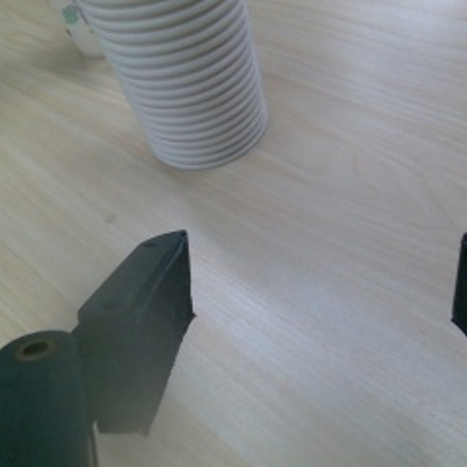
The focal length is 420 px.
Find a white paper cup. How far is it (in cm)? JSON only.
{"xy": [176, 43], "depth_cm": 17.7}
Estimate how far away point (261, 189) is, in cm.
21.9
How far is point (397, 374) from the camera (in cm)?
15.5
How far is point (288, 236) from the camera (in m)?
0.199
